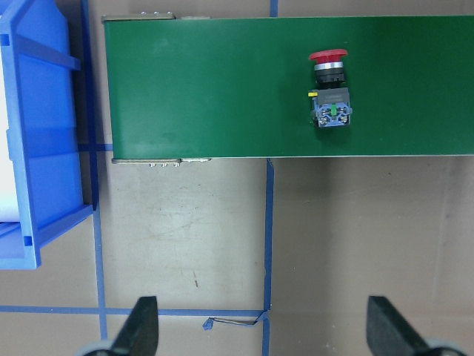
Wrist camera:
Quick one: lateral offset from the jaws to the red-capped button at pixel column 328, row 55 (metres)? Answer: Right by 0.081 metres.
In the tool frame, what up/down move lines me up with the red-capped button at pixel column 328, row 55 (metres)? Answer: Up by 0.164 metres.
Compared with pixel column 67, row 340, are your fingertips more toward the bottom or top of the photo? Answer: Top.
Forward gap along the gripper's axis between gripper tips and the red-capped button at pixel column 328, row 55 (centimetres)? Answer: 22.5 centimetres.
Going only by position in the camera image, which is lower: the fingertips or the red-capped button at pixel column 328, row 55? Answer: The fingertips.
